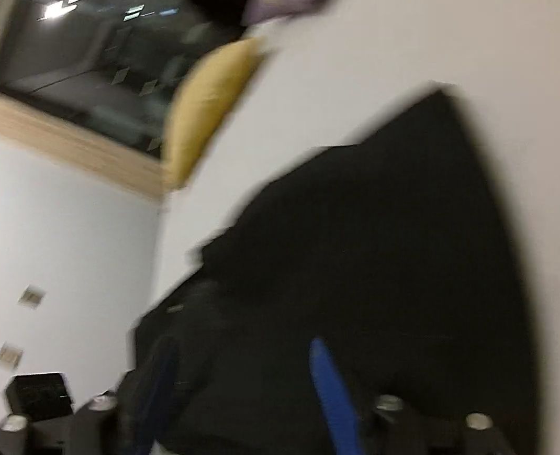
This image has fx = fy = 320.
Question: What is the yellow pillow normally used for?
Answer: It is normally used to support or cushion the head or body when resting.

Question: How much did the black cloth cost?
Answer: I can't tell the price of the black cloth from the photo.

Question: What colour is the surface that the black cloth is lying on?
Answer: White or off-white

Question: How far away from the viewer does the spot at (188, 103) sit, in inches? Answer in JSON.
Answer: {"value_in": 29}

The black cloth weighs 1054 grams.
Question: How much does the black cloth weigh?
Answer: The black cloth weighs 1054 grams.

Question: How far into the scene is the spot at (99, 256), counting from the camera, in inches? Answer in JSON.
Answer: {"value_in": 60}

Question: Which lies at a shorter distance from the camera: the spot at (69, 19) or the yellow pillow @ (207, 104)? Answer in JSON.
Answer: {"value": "yellow pillow @ (207, 104)"}

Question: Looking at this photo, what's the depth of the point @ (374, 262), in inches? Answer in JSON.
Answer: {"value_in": 6}

